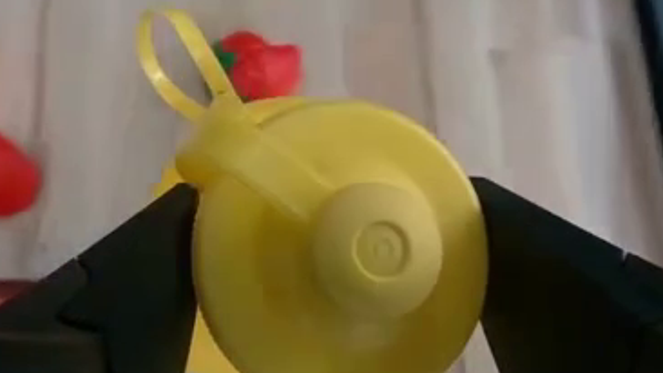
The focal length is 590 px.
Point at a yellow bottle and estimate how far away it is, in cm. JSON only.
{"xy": [337, 238], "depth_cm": 7.6}
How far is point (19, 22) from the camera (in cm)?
31.8
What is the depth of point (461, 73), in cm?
33.8
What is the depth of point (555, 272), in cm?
7.4
